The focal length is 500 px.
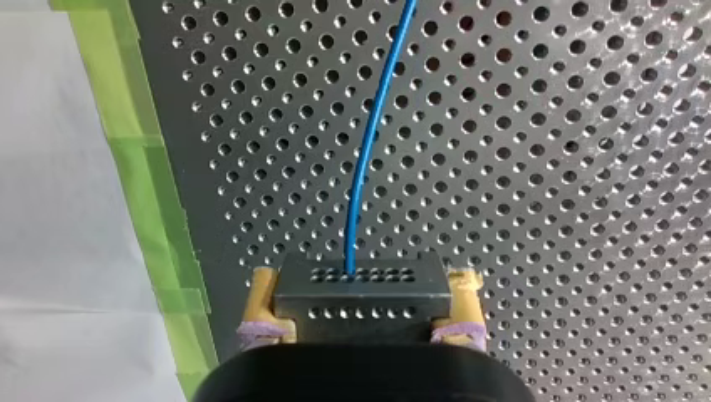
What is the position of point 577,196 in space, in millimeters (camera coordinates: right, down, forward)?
(142, -12, 326)

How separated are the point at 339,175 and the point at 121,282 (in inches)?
8.14

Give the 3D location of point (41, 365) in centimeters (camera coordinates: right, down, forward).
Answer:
(-29.8, 14.2, 47.6)

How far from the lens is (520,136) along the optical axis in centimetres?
31.4

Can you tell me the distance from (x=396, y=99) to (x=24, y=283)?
0.35m

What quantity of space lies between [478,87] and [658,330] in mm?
232

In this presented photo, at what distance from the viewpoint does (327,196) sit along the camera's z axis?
348 millimetres

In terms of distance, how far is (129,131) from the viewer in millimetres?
339

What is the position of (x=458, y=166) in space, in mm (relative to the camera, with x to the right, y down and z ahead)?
(65, -31, 325)

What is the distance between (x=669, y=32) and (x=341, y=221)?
0.22 m

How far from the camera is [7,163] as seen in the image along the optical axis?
0.37 metres

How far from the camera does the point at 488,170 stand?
0.33 m

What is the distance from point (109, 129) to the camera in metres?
0.34

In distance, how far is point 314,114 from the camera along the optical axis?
318mm

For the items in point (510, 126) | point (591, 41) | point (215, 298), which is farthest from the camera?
point (215, 298)

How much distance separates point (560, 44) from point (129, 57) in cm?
25.6

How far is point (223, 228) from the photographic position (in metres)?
0.37

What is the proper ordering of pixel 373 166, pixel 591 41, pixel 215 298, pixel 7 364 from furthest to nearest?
pixel 7 364, pixel 215 298, pixel 373 166, pixel 591 41

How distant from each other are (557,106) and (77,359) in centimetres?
45.0

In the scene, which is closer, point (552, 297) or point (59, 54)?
point (59, 54)

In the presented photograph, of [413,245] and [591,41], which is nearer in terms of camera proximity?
[591,41]

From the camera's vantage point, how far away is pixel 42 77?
0.33m

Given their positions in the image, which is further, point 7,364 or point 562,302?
point 7,364
